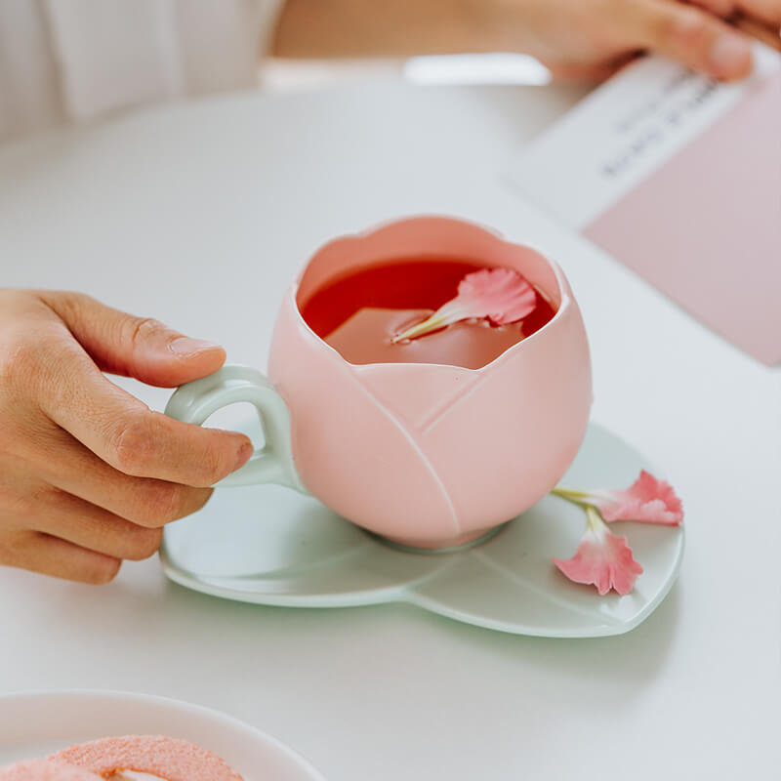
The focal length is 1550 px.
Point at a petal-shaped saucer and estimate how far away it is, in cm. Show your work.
Pixel: (441, 584)
Edge pixels: (160, 553), (679, 560)
Size in the image = √((679 - 160)² + (560 - 553)²) = 519 px
True size ≈ 15.4 cm
Depth = focal length · true size / size in the image = 1550 · 15.4 / 519 = 46.0 cm
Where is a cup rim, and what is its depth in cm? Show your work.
Pixel: (404, 364)
Edge pixels: (289, 298), (570, 296)
Size in the image = √((570 - 289)² + (298 - 296)²) = 281 px
True size ≈ 8.1 cm
Depth = focal length · true size / size in the image = 1550 · 8.1 / 281 = 44.7 cm
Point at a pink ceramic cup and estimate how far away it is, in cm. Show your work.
Pixel: (415, 410)
Edge pixels: (169, 413), (591, 392)
Size in the image = √((591 - 169)² + (413 - 392)²) = 423 px
True size ≈ 11.8 cm
Depth = focal length · true size / size in the image = 1550 · 11.8 / 423 = 43.2 cm
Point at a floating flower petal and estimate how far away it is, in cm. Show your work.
Pixel: (482, 302)
Edge pixels: (393, 337), (530, 285)
Size in the image = √((530 - 393)² + (337 - 285)²) = 147 px
True size ≈ 4.3 cm
Depth = focal length · true size / size in the image = 1550 · 4.3 / 147 = 45.3 cm
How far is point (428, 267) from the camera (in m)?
0.481
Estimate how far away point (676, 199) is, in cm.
60.8
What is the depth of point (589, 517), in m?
0.469
